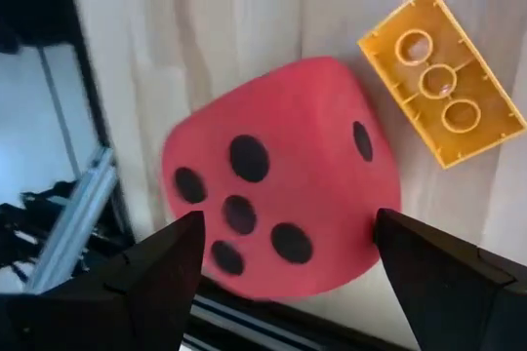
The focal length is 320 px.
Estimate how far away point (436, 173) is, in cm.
15.1
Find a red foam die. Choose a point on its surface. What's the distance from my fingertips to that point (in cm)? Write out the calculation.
Where the fingertips would meet: at (298, 227), depth ≈ 10.9 cm
Red foam die: at (279, 195), depth ≈ 10.6 cm
Ahead = object depth - fingertip depth = 10.6 - 10.9 = -0.3 cm
Right of the fingertips ≈ -0.7 cm
Down from the fingertips ≈ -1.1 cm
Distance = √(ahead² + right² + down²) = √((-0.3)² + (-0.7)² + (-1.1)²) = 1.3 cm
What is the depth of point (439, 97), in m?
0.120
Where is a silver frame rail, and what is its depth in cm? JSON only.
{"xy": [64, 243], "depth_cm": 25.6}
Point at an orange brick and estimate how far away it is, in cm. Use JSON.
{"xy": [442, 93], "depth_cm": 12.0}
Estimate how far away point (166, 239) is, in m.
0.082
